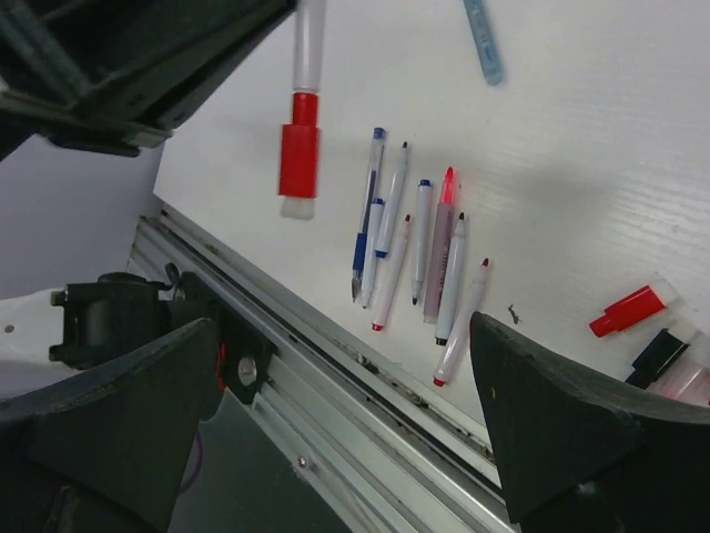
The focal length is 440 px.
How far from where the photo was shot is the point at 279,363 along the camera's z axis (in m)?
0.411

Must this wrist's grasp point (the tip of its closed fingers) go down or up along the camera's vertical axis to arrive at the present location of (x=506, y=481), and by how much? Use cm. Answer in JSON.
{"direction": "down", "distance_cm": 3.5}

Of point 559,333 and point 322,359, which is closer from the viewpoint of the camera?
point 559,333

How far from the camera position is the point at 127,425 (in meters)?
0.090

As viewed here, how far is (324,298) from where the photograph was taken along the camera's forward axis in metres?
0.375

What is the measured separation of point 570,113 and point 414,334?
0.553 ft

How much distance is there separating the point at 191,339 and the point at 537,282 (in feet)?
0.653

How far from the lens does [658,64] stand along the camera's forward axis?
0.221m

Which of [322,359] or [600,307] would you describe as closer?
[600,307]

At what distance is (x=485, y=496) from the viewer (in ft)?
0.892

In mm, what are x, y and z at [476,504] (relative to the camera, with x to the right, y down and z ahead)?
(74, 145, 268)

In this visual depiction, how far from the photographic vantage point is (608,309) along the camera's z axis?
0.218 metres

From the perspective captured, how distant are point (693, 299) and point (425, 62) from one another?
0.233 m

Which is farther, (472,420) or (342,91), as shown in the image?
(342,91)

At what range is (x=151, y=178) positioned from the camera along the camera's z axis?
2.165 feet

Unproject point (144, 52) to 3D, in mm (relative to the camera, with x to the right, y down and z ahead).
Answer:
(-62, -63, 126)

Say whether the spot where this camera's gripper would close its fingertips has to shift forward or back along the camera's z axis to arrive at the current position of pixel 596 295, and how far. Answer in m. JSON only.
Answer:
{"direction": "forward", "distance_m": 0.082}

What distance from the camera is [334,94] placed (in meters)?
0.390

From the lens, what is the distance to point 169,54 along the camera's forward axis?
0.121 m

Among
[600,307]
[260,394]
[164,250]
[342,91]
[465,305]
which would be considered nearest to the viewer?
[600,307]

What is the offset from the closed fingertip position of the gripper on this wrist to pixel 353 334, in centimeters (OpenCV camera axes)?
(0.2, 3.3, 20.5)

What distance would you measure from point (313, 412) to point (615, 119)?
0.302 metres

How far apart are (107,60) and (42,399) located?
0.099 m

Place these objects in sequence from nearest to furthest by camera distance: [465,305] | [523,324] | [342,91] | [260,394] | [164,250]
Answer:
[523,324] → [465,305] → [342,91] → [260,394] → [164,250]

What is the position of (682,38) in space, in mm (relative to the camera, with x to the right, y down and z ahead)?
(162, -115, 215)

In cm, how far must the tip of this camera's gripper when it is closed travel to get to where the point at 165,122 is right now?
9.3

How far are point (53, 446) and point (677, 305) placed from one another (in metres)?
0.244
